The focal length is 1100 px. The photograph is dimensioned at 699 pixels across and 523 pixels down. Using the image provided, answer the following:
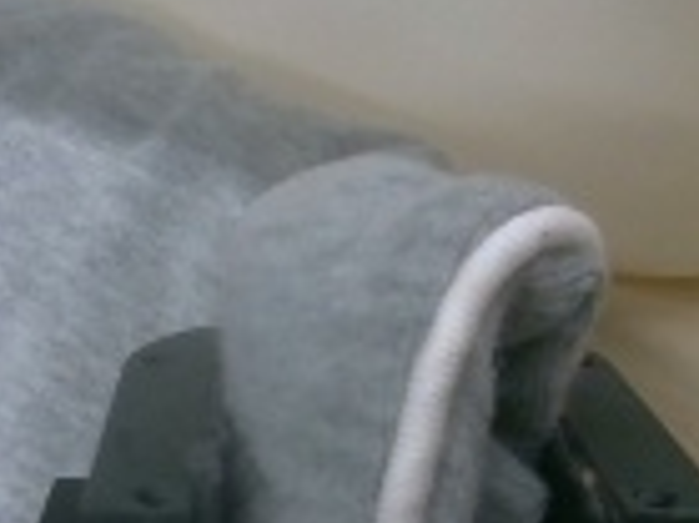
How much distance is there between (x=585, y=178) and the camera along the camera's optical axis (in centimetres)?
12.9

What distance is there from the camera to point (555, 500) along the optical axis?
0.270ft

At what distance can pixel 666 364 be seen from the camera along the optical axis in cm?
13.6

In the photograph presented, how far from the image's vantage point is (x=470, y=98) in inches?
4.99

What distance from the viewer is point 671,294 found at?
142 mm

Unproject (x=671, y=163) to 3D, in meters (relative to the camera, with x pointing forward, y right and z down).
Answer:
(0.120, 0.034, -0.010)

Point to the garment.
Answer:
(324, 470)

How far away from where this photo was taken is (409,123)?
0.132 m

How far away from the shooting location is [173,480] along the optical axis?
7.5 centimetres

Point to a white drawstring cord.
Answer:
(399, 495)

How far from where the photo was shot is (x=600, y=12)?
108 mm
